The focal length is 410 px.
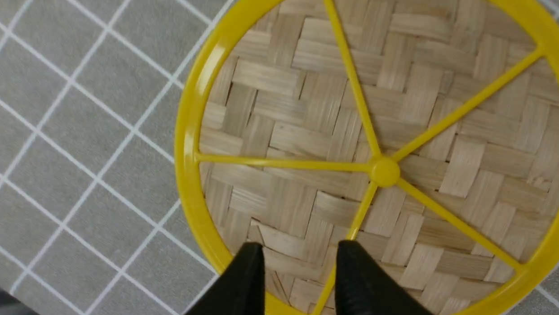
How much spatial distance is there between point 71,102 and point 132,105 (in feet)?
0.120

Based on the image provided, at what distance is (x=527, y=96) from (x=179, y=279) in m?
0.216

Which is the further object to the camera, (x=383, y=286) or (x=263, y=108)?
(x=263, y=108)

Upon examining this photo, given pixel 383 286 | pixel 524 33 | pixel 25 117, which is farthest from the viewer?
pixel 25 117

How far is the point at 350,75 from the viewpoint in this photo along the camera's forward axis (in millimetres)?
198

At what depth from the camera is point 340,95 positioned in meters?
0.200

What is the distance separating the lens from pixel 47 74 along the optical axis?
240mm

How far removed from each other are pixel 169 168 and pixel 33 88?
9.2 centimetres

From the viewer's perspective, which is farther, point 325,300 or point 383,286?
point 325,300

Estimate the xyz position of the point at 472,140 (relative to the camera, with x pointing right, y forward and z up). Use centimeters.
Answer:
(9.2, 19.5, 0.8)

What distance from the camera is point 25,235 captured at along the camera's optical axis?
0.258 metres

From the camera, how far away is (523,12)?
192mm

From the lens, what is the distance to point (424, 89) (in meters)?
0.195

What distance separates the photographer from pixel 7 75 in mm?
243

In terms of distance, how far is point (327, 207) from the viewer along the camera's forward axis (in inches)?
8.10

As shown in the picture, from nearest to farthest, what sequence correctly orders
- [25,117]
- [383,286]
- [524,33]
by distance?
[383,286]
[524,33]
[25,117]

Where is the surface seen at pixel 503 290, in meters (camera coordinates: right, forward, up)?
(0.116, 0.209, -0.068)

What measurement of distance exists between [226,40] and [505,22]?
0.135 m

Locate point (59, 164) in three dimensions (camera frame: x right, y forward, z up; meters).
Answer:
(-0.132, 0.248, -0.005)

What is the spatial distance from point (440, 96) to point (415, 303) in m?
0.137

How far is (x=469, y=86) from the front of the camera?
0.193m

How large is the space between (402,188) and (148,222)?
15.0cm

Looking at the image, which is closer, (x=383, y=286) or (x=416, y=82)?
(x=383, y=286)
